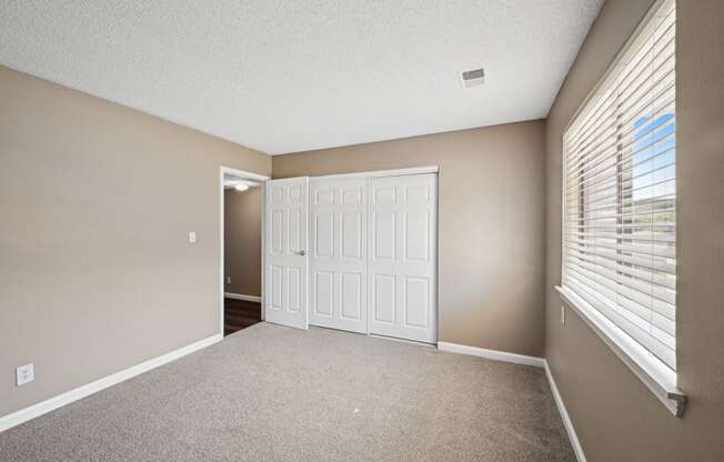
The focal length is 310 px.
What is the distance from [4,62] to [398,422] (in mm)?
3479

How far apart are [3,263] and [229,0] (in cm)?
224

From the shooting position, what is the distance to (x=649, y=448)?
103cm

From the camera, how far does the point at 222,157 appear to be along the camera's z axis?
12.2 feet

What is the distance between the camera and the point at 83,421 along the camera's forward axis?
2.14 meters

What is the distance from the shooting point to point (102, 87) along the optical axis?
2.37m

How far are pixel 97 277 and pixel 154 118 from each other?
5.01 feet

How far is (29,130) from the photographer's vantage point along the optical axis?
2.18 metres

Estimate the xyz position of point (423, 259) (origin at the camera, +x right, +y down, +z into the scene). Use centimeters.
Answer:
(70, 32, 356)

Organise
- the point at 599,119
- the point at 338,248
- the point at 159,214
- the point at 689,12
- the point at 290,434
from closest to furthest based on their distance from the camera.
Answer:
the point at 689,12 → the point at 599,119 → the point at 290,434 → the point at 159,214 → the point at 338,248

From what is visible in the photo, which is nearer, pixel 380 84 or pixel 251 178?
pixel 380 84

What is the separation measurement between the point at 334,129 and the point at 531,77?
188 centimetres

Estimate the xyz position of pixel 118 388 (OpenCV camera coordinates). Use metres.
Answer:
(-2.01, 1.30, 2.59)

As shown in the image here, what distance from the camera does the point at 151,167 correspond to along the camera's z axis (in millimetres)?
2973

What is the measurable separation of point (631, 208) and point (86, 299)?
3580 millimetres

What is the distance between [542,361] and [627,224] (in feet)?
7.38

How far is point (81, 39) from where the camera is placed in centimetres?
178

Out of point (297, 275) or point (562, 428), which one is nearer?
point (562, 428)

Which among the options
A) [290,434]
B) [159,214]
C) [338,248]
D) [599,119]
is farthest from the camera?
[338,248]

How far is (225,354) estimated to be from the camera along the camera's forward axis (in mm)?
3264

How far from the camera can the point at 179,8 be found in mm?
1540

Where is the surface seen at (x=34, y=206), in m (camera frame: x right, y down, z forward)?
(-2.30, -0.18, 2.21)

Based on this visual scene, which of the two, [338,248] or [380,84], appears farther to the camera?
[338,248]
